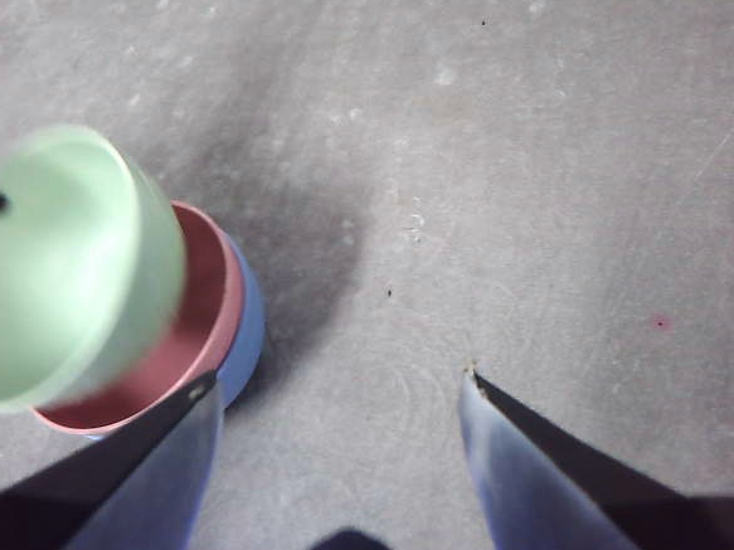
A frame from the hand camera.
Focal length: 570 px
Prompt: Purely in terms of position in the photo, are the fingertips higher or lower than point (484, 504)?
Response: Higher.

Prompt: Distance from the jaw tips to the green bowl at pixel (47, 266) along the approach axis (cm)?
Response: Approx. 19.8 cm.

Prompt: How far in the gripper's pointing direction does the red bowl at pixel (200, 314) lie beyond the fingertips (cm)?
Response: Approx. 17.5 cm.

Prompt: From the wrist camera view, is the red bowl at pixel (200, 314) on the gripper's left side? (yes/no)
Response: Yes.

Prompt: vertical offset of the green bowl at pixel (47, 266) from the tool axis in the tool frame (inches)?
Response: 1.7 in down.

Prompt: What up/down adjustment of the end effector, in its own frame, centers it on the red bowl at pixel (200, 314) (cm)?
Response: 6.4 cm down.

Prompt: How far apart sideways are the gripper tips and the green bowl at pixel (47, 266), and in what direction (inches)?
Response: 6.7 in to the left.

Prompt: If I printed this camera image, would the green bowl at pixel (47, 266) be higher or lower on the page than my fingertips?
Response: Higher.

